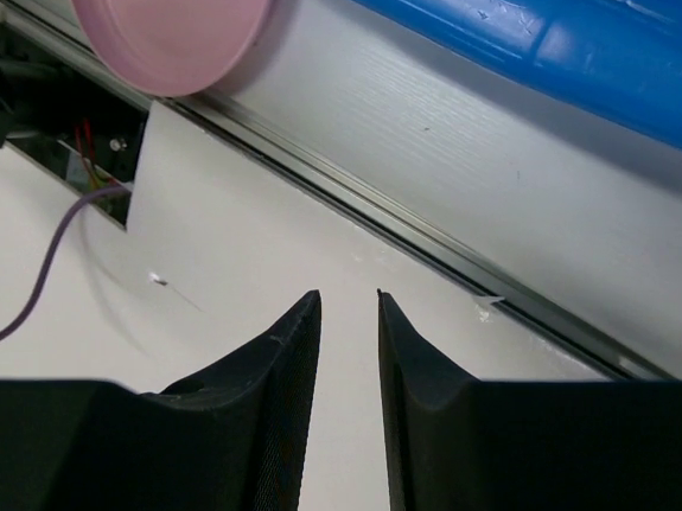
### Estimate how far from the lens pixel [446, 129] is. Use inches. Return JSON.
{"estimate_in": 11}

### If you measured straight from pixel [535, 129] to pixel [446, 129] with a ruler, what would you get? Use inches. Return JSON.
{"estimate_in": 2}

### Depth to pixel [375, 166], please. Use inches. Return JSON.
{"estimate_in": 13}

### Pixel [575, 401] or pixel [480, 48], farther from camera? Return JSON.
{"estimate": "pixel [480, 48]"}

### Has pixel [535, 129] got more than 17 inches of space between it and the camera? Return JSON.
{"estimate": false}

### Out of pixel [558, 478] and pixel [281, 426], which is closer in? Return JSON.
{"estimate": "pixel [558, 478]"}

